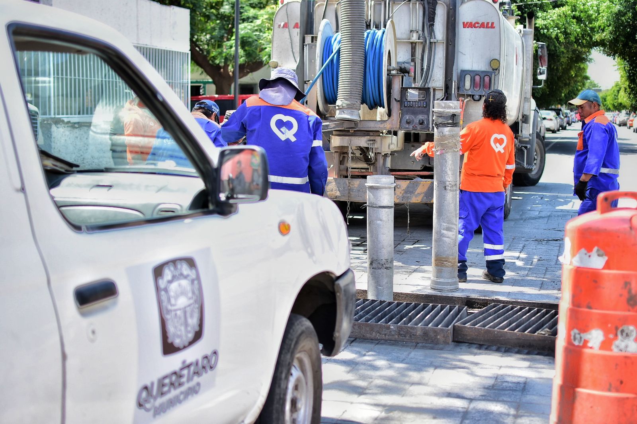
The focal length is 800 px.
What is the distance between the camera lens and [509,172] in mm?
8086

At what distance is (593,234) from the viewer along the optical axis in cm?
362

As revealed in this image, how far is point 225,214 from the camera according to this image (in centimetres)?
288

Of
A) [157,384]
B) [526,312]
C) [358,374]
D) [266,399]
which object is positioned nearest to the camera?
[157,384]

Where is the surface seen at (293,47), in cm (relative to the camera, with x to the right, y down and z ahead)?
(-34, -222, 1088)

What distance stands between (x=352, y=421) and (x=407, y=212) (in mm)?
8827

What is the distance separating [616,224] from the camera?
360 cm

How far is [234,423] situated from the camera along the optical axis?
9.61 ft

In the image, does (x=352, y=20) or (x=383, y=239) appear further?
(x=352, y=20)

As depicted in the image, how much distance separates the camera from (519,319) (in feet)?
20.3

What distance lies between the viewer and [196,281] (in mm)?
2605

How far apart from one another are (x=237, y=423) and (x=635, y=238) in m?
1.93

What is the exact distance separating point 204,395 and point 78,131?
1159mm

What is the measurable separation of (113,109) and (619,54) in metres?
42.4

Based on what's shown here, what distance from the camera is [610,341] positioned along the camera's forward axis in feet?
11.9

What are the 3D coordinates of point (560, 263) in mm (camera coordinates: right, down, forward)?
(2632, 565, 8742)

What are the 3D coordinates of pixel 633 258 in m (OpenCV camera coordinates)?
(1.40, 0.21, 3.57)

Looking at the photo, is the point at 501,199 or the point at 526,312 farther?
the point at 501,199

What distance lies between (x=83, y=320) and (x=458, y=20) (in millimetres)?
9013

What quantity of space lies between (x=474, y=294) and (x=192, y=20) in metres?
23.6

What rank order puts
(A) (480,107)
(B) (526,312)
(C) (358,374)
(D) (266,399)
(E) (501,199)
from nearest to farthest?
(D) (266,399) < (C) (358,374) < (B) (526,312) < (E) (501,199) < (A) (480,107)

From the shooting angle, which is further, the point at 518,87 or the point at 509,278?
the point at 518,87

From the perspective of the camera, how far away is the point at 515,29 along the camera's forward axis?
1268 centimetres
